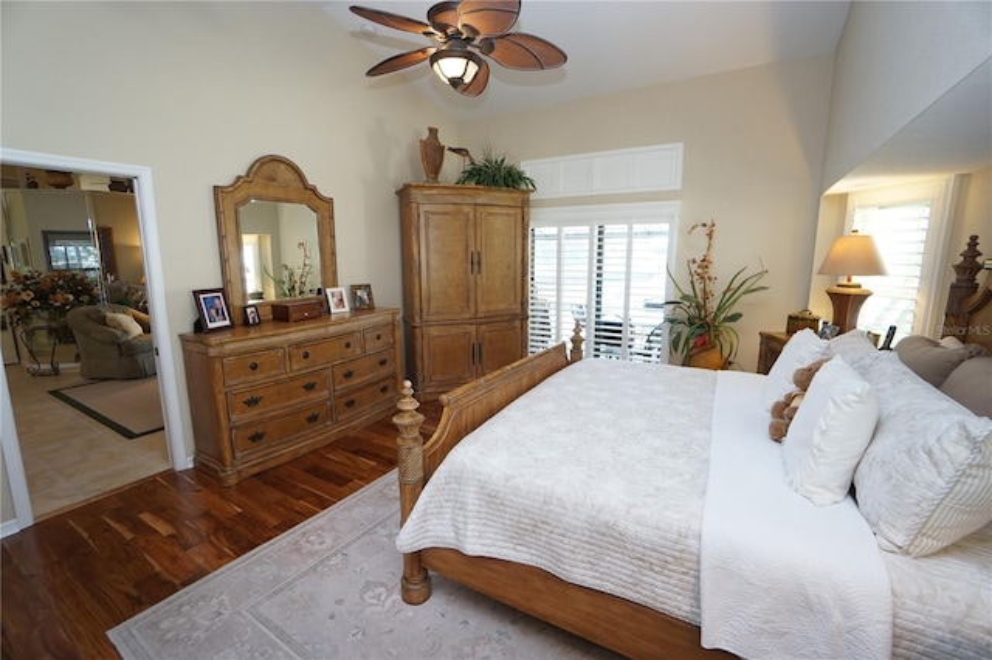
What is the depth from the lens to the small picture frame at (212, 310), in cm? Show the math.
Edges: (208, 288), (215, 330)
Real size across the line of sight ≈ 28.7 cm
Size in the image = √((215 - 208)² + (330 - 288)²) = 43 px
Focal length ≈ 440 px
Distance from the camera = focal length × real size / size in the image = 440 × 28.7 / 43 = 293.7 cm
